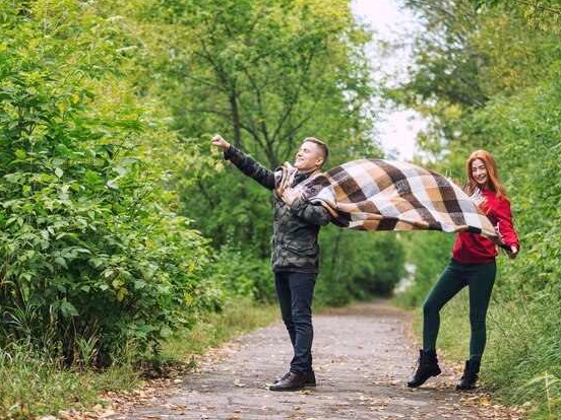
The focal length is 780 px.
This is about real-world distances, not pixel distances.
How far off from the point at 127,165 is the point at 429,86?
22417 mm

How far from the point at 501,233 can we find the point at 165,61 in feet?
55.7

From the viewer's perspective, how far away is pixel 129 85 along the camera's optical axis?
16.3 metres

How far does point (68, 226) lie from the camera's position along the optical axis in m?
6.23

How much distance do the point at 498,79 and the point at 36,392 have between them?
57.5 feet

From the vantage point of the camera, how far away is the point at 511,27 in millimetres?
18987

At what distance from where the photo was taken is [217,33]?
22.6 m

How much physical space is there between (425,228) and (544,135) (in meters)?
7.36

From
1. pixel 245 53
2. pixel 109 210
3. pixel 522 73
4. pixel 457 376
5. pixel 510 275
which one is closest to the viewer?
pixel 109 210

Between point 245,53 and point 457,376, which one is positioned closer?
point 457,376

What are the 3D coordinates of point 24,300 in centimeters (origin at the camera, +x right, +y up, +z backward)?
(-218, -78, -669)

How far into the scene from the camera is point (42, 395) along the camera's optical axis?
208 inches

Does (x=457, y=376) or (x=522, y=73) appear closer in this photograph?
(x=457, y=376)

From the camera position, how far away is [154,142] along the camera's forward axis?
14.9 metres

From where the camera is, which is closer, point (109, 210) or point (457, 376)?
point (109, 210)

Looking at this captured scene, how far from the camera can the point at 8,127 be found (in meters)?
6.71

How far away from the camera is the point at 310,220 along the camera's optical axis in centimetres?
679

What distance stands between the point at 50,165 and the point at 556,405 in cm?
436

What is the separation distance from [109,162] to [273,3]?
54.7 ft

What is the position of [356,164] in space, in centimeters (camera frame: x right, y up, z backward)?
(71, 42, -736)

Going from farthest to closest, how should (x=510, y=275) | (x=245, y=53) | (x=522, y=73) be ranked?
(x=245, y=53), (x=522, y=73), (x=510, y=275)

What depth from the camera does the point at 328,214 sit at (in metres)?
6.90

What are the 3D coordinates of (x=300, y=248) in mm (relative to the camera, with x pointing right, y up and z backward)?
(174, -334, -6884)
